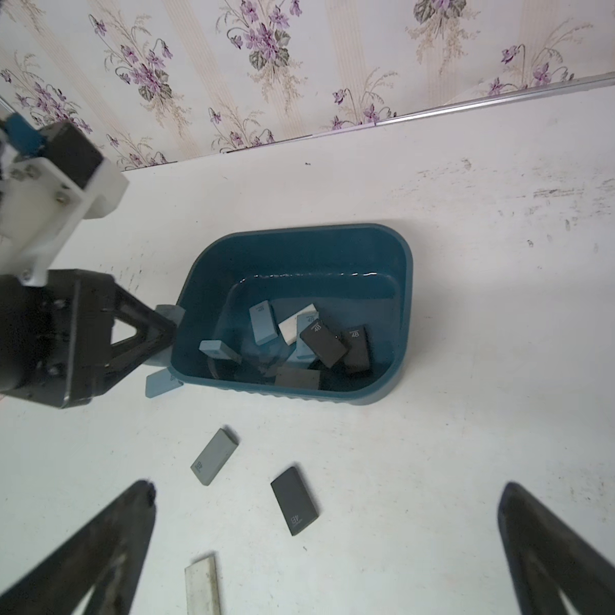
In image terms, is the grey eraser near (222, 445) left of the end effector?
A: Yes
B: No
A
Along the gripper's pointing direction, would the dark eraser near (297, 507) lie beyond a 20 centimetres advance?
A: Yes
B: No
B
How much should the hand move in the plane normal to the approach direction to point right at the dark eraser near (297, 507)?
A: 2.1 centimetres left, 19.0 centimetres up
B: 2.1 centimetres right, 19.0 centimetres down
C: 2.1 centimetres left, 19.0 centimetres down
D: 2.1 centimetres right, 19.0 centimetres up
C
Suppose you drive the end effector forward by 41 centimetres. Would you still come up short of the black eraser near (359, 360)?
A: No
B: Yes
A
Please estimate how far the grey eraser near (222, 445) lies ahead of the gripper tips along its pointing axis.
A: 8.6 centimetres
B: 18.7 centimetres
C: 40.4 centimetres
D: 87.6 centimetres
B
Find the left/right offset of the black eraser near (359, 360) relative to the tips of the gripper.
A: 3.6 centimetres left
B: 3.6 centimetres right
B
